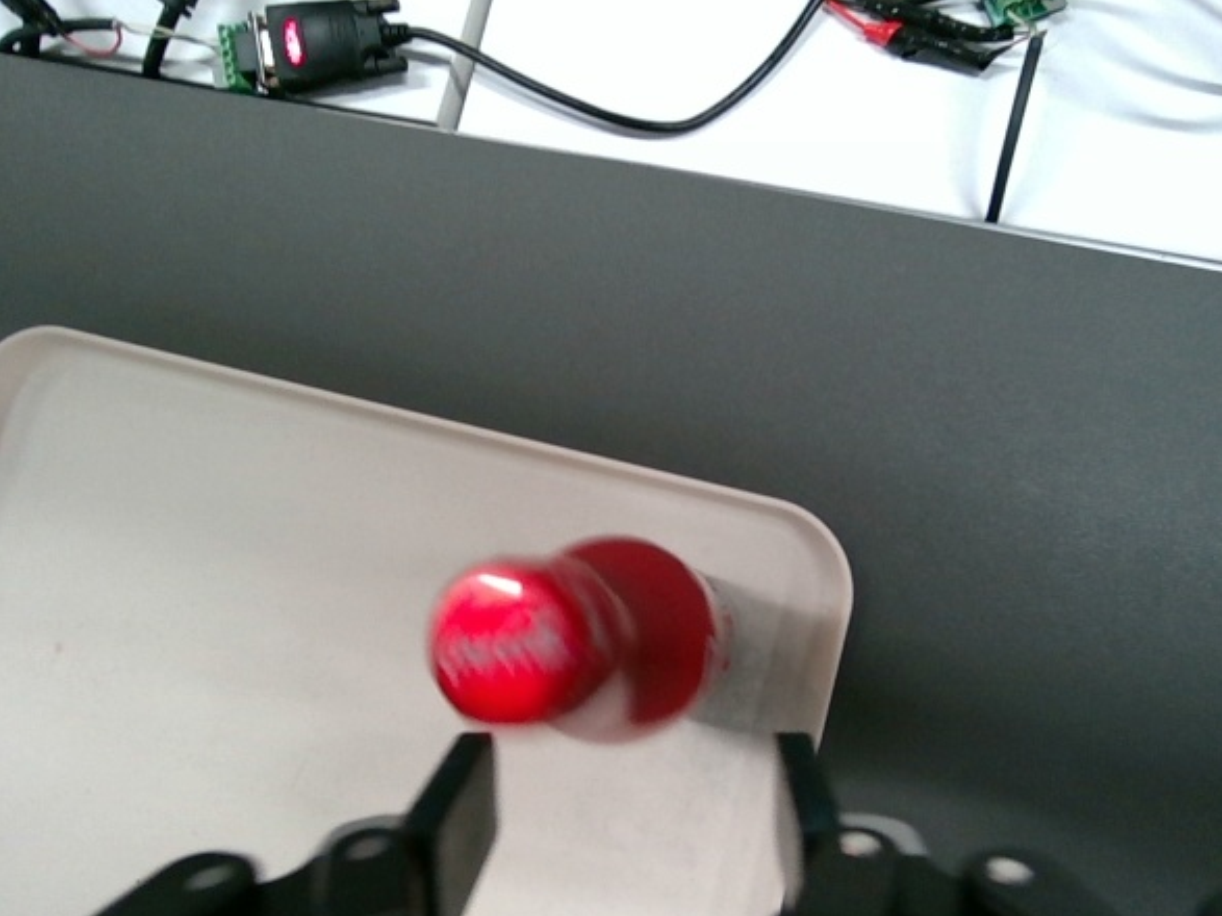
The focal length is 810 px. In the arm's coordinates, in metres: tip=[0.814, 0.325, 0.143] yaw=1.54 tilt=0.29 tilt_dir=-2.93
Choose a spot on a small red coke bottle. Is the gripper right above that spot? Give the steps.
Small red coke bottle: at (571, 642)
Going straight down, the gripper lands at: (647, 740)
Offset right in the picture: about -0.006 m
Offset up in the picture: about 0.026 m
Picture right, in the arm's axes = (cos(yaw), sin(yaw)) = (cos(1.54), sin(1.54)) = (0.031, 1.000)
Picture up, in the arm's axes = (-sin(yaw), cos(yaw)) = (-1.000, 0.031)
Move = offset right * picture right + offset up * picture up = -0.006 * (0.031, 1.000) + 0.026 * (-1.000, 0.031) = (-0.026, -0.005) m
New position = tip + move = (0.814, 0.325) + (-0.026, -0.005) = (0.788, 0.320) m
Length of the move = sqrt((-0.026)^2 + (-0.005)^2) = 0.026 m
Lined up (within 0.02 m)? 0.026 >= 0.02, so no
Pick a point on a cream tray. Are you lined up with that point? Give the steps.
Cream tray: at (205, 577)
Going straight down, the gripper lands at: (647, 740)
Offset right in the picture: about -0.196 m
Offset up in the picture: about 0.050 m
Picture right, in the arm's axes = (cos(yaw), sin(yaw)) = (cos(1.54), sin(1.54)) = (0.031, 1.000)
Picture up, in the arm's axes = (-sin(yaw), cos(yaw)) = (-1.000, 0.031)
Move = offset right * picture right + offset up * picture up = -0.196 * (0.031, 1.000) + 0.050 * (-1.000, 0.031) = (-0.056, -0.194) m
New position = tip + move = (0.814, 0.325) + (-0.056, -0.194) = (0.758, 0.131) m
Length of the move = sqrt((-0.056)^2 + (-0.194)^2) = 0.202 m
Lined up (within 0.02 m)? 0.202 >= 0.02, so no
